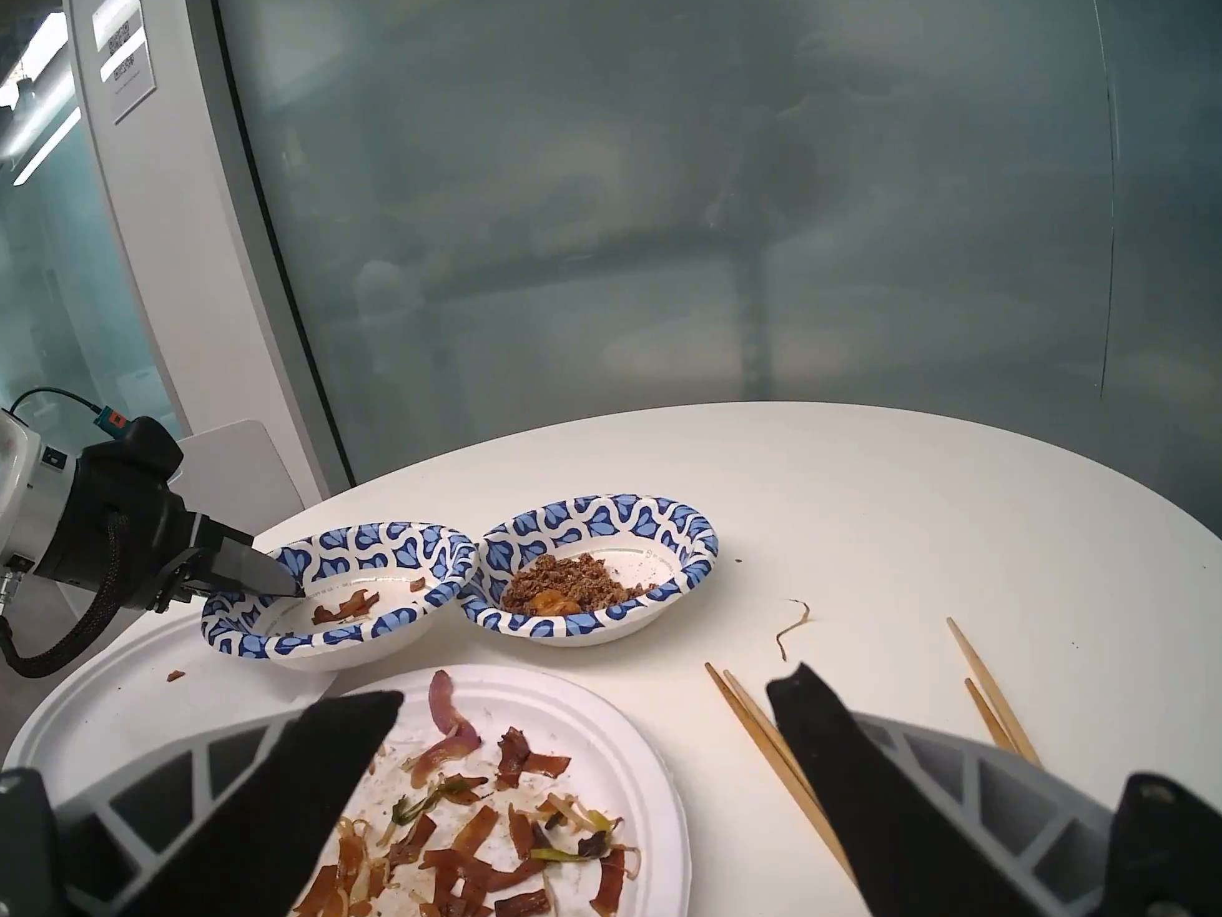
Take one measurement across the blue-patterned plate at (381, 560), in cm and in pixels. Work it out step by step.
Real span: about 18.3 cm
Edges: (204, 637), (475, 560)
Span in the image = sqrt((475 - 204)^2 + (637 - 560)^2) = 282 px
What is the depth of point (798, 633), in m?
0.362
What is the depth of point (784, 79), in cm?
65.4
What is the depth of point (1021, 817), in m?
0.064
